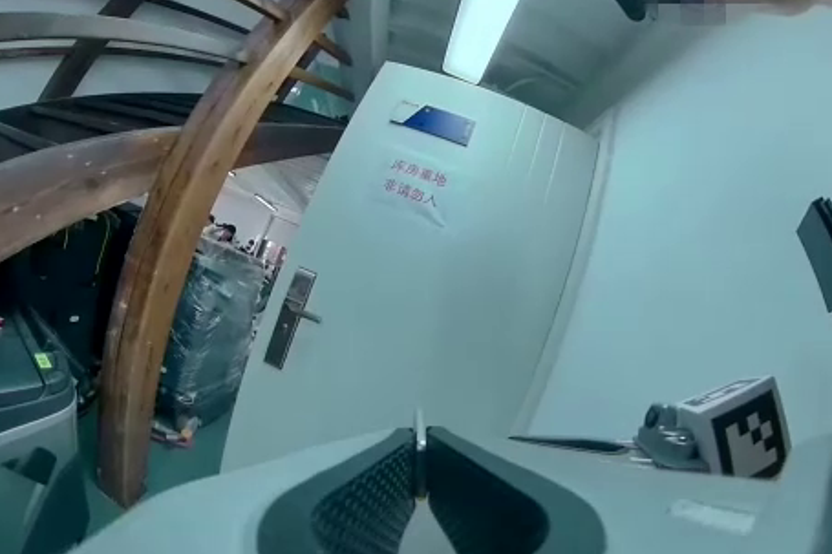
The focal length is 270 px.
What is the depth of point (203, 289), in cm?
114.4
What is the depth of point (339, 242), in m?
0.840
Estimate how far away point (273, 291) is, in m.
0.837
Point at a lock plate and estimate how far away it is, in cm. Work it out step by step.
Pixel: (291, 320)
Opposite edges: (281, 368), (313, 272)
Span in the image = sqrt((313 - 281)**2 + (368 - 272)**2) = 101 px
True span ~ 32.2 cm
Distance = focal length * true span / span in the image = 270 * 32.2 / 101 = 86.1 cm
